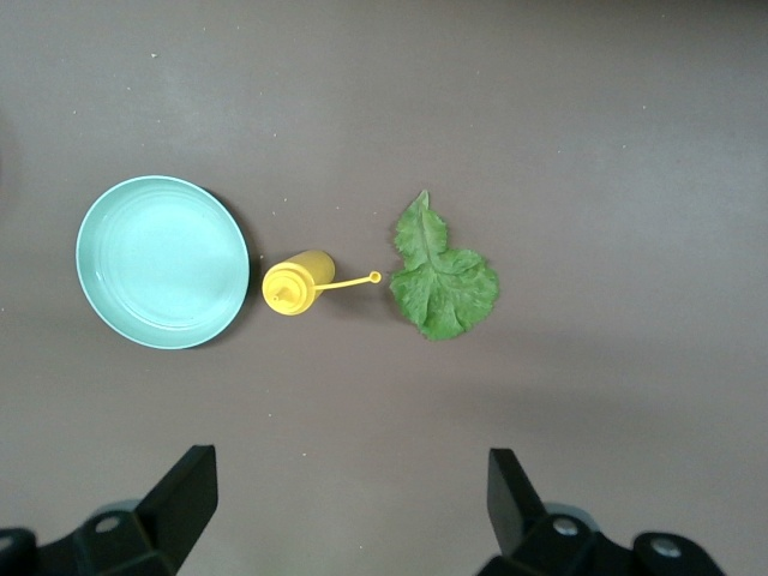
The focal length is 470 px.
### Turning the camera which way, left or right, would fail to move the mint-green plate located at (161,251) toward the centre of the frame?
Right.

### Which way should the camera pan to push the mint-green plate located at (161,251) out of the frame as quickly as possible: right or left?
Right.

